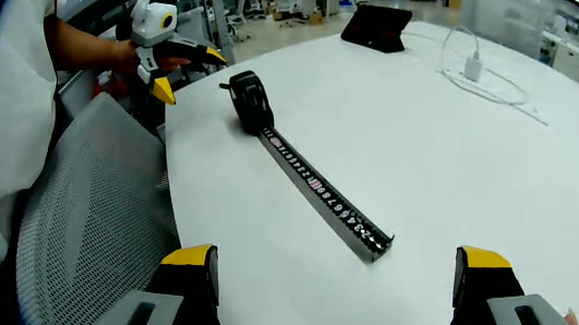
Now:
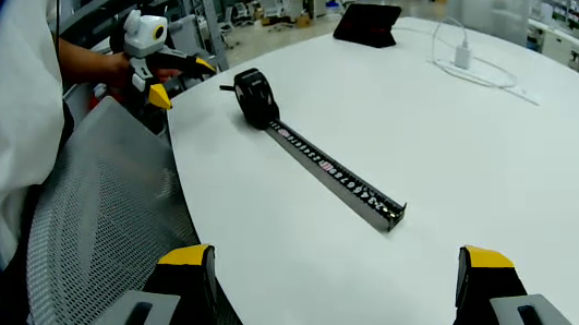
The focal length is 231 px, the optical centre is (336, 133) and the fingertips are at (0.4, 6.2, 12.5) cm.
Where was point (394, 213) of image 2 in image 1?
[381, 244]
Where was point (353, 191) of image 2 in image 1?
[340, 215]
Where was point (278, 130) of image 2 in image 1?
[270, 138]
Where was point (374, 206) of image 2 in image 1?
[360, 234]
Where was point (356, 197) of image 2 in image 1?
[341, 223]
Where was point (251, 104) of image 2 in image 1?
[244, 109]
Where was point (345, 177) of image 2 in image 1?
[333, 198]
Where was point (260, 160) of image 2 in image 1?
[251, 168]
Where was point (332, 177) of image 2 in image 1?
[319, 197]
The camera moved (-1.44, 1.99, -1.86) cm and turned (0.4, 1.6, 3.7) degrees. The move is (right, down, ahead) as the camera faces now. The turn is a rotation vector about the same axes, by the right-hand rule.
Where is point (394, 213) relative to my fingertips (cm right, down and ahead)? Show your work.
Match in image 1: (381, 244)
Lens distortion: too large to triangulate
Depth ≈ 19.8 cm
Right of the camera ≈ 5.3 cm
Down from the camera ≈ 7.3 cm
Offset = (right, down, depth) - fingertips = (5.3, 7.3, 19.8) - (0.4, 6.2, 12.5) = (4.9, 1.1, 7.3) cm
Between the fingers? no
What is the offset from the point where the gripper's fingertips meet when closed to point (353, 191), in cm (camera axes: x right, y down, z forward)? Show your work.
Match in image 1: (340, 215)
Lens distortion: too large to triangulate
Depth ≈ 22.7 cm
Right of the camera = (x - centre x) · depth / focal length = (353 - 336) · 22.7 / 231 = 1.7 cm
Down from the camera = (y - centre y) · depth / focal length = (191 - 133) · 22.7 / 231 = 5.7 cm
Offset = (right, down, depth) - fingertips = (1.7, 5.7, 22.7) - (0.4, 6.2, 12.5) = (1.3, -0.5, 10.2) cm
Between the fingers? no
